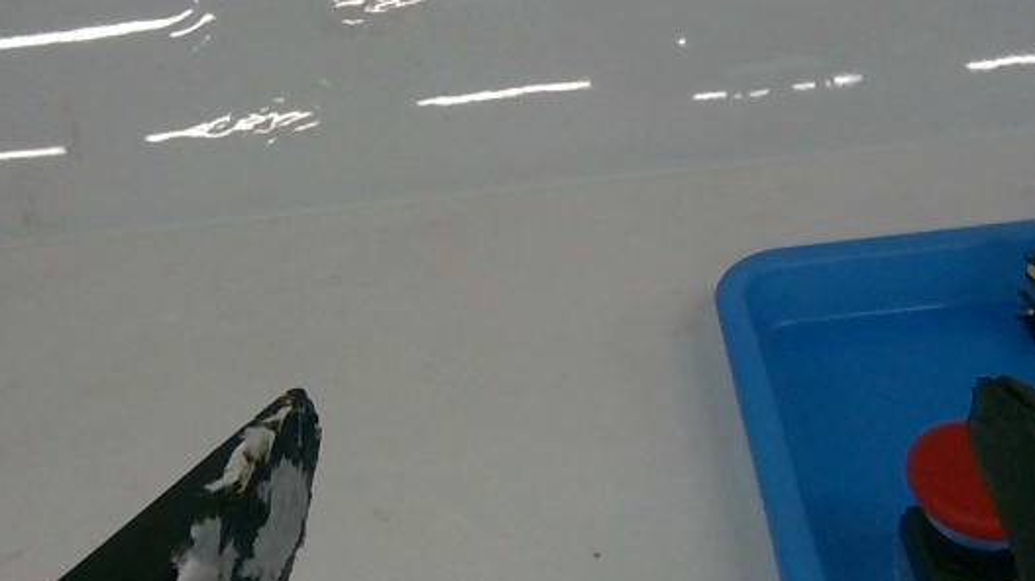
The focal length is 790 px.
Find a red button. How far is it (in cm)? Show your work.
Pixel: (957, 483)
Endpoints: (929, 428), (967, 543)
Size in the image = √((967 − 929)² + (543 − 428)²) = 121 px
True size ≈ 3.3 cm
Depth = focal length × true size ÷ size in the image = 790 × 3.3 ÷ 121 = 21.5 cm
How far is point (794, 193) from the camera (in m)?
0.484
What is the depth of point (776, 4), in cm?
50.5
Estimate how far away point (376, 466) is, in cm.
34.9
